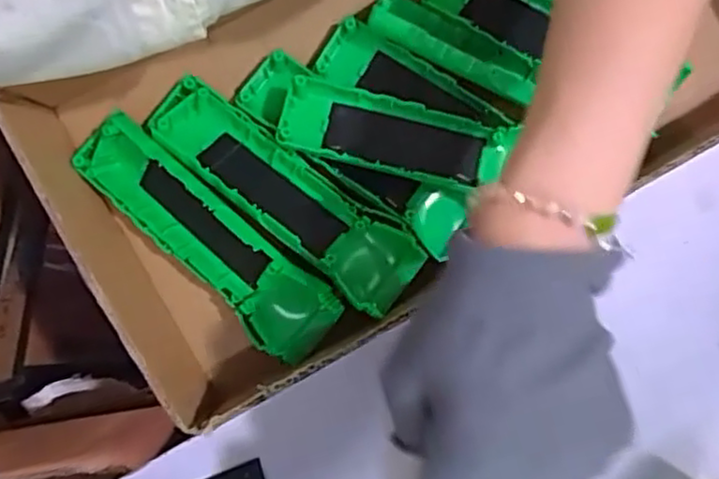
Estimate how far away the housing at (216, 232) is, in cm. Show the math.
Edge pixels: (85, 140), (321, 342)
Physical size ≈ 16.8 cm
Size in the image = √((321 − 85)² + (342 − 140)²) = 311 px
Focal length ≈ 690 px
Depth = focal length × physical size ÷ size in the image = 690 × 16.8 ÷ 311 = 37.3 cm
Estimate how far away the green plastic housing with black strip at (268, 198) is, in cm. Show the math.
Edge pixels: (165, 98), (404, 290)
Physical size ≈ 17.0 cm
Size in the image = √((404 − 165)² + (290 − 98)²) = 307 px
Depth = focal length × physical size ÷ size in the image = 690 × 17.0 ÷ 307 = 38.2 cm
